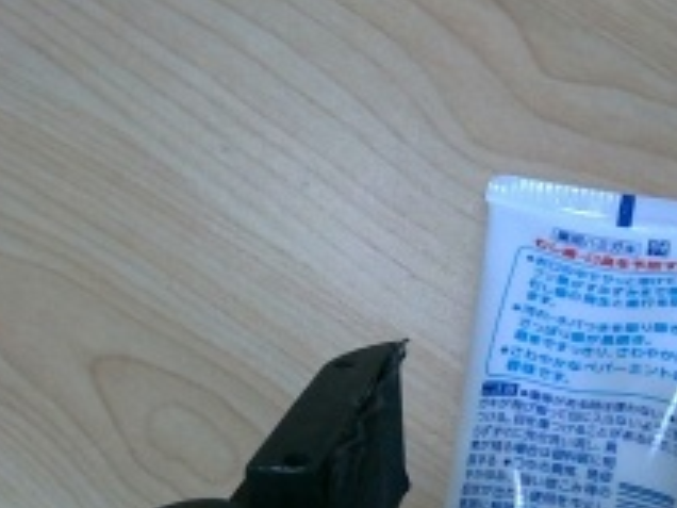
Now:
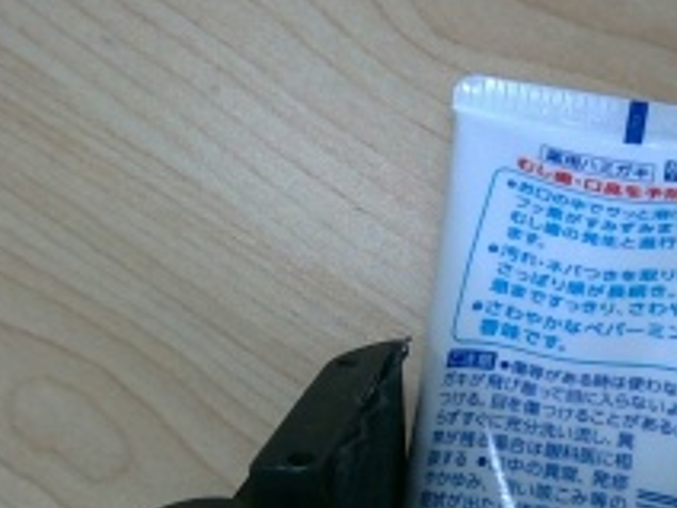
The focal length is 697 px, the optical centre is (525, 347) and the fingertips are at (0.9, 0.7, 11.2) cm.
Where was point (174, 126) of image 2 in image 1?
[274, 213]
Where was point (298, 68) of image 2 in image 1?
[368, 168]
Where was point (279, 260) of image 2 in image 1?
[353, 315]
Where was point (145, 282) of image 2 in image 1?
[251, 331]
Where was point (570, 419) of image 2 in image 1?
[571, 432]
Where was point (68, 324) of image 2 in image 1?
[193, 362]
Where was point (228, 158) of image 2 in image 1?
[315, 237]
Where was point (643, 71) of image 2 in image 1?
[632, 170]
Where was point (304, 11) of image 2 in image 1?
[374, 125]
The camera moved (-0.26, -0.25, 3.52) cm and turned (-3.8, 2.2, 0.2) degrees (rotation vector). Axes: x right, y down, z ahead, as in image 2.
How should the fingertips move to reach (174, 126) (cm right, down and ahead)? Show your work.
Same point in image 1: (274, 213)
Lens distortion: small
With the camera's turn undone = (274, 213) rotated by (3.8, -2.2, -0.2) degrees = (239, 163)
Shift in x = 239 − 174 = 65 px
Pixels from centre = 239 − 525 = -286 px
Depth = (focal length × move right − pixels from centre × move ahead) ÷ shift = (697 × (-0.26) − (-286) × 3.52) ÷ 65 = (-181.22 − (-1006.72)) ÷ 65 = 825.5 ÷ 65 = 12.7 cm
Right of the camera = (x − centre x) × depth ÷ focal length = (174 − 525) × 12.7 ÷ 697 = -6.4 cm
Down from the camera = (y − centre y) × depth ÷ focal length = (126 − 347) × 12.7 ÷ 697 = -4.0 cm
From the fingertips = (right, down, depth) − fingertips = (-6.4, -4.0, 12.7) − (0.9, 0.7, 11.2) = (-7.3, -4.7, 1.5) cm
Would the fingertips close on that exact spot? no
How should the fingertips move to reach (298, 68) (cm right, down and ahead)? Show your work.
Same point in image 1: (368, 168)
Lens distortion: small
With the camera's turn undone = (368, 168) rotated by (3.8, -2.2, -0.2) degrees = (335, 116)
Shift in y = 116 − 68 = 48 px
Pixels from centre = 116 − 347 = -231 px
Depth = (focal length × move down − pixels from centre × move ahead) ÷ shift = (697 × (-0.25) − (-231) × 3.52) ÷ 48 = (-174.25 − (-813.12)) ÷ 48 = 638.87 ÷ 48 = 13.3 cm
Right of the camera = (x − centre x) × depth ÷ focal length = (298 − 525) × 13.3 ÷ 697 = -4.3 cm
Down from the camera = (y − centre y) × depth ÷ focal length = (68 − 347) × 13.3 ÷ 697 = -5.3 cm
From the fingertips = (right, down, depth) − fingertips = (-4.3, -5.3, 13.3) − (0.9, 0.7, 11.2) = (-5.2, -6.0, 2.1) cm
Would the fingertips close on that exact spot? no
